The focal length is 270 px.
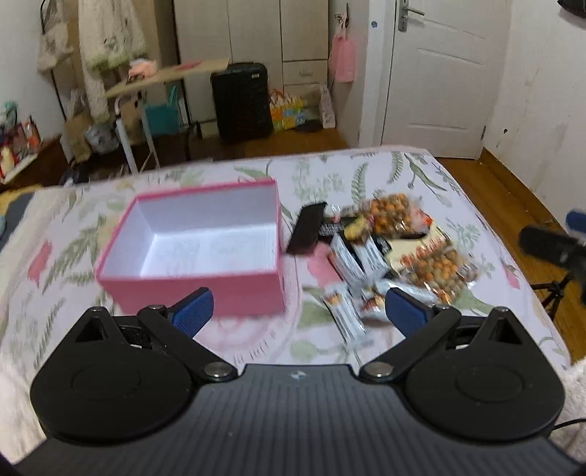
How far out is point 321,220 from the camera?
52.5cm

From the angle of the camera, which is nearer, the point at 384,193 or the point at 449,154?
the point at 384,193

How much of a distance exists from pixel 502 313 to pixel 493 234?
0.62m

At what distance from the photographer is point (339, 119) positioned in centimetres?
193.1

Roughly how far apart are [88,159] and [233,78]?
1.15m

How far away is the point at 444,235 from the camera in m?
0.46

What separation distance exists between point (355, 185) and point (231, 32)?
1.58m

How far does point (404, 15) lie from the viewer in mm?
1093

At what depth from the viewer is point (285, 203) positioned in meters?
0.61

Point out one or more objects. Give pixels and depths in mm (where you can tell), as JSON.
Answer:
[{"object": "wooden floor", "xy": [513, 198], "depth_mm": 1412}, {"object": "black suitcase", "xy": [242, 101], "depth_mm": 1638}, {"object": "floral bedspread", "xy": [366, 176], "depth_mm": 684}, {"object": "white door", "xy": [440, 73], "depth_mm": 1326}, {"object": "tripod leg", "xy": [553, 295]}, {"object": "folding table", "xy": [161, 79], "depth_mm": 893}]

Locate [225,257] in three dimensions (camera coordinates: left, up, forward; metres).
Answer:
(0.130, -0.054, 0.504)

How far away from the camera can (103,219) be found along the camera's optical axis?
0.59 meters

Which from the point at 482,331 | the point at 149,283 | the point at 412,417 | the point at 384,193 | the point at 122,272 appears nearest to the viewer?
the point at 412,417

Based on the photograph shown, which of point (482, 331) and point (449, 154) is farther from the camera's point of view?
point (449, 154)

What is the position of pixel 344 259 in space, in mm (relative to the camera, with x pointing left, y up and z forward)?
(-82, -51, 445)

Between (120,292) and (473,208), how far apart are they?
0.78 meters

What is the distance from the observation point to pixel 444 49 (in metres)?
1.21

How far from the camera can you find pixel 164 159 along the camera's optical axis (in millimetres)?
1519
